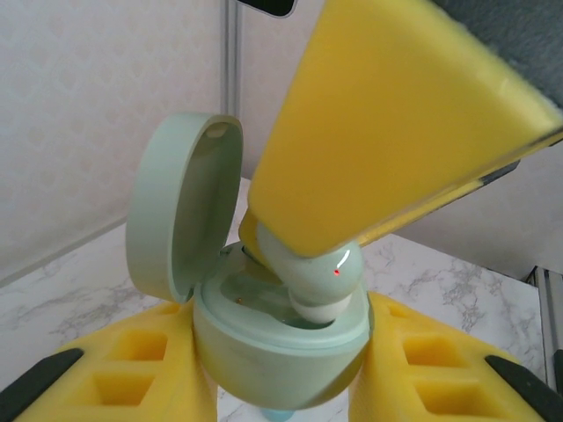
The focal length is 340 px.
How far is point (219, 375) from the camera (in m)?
0.065
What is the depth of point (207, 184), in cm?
9.1
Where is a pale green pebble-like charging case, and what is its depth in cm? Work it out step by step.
Position in the image: (278, 360)
Opposite edges: (146, 149), (333, 396)
Span in pixels = √((333 − 146)² + (396 − 149)²) = 310 px
Actual span ≈ 5.6 cm
Distance from the camera = focal length × actual span / span in pixels = 340 × 5.6 / 310 = 6.1 cm
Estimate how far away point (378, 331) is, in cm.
6.7
